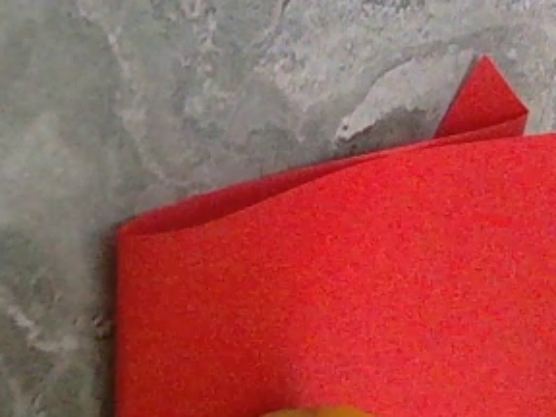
Q: depth of the paper near (385, 263)
(Unit: cm) Tell me briefly.
A: It's 9.9 cm away.
Q: Give the 3D distance separating the point at (327, 170) and the paper near (385, 263). (Unit: cm) Tell me briefly.
A: Approximately 1.8 cm.
Q: Find the depth of the point at (180, 381). (Unit: cm) Tell me briefly.
A: The camera is 7.7 cm from the point at (180, 381).
Q: How far from the camera would you say the point at (149, 151) is (cm)? Tell me briefly.
A: Estimated at 7.0 cm.
Q: What's the 3D distance the point at (545, 143) to the point at (338, 83) (cm)? Tell me briefly.
A: Close to 4.0 cm.
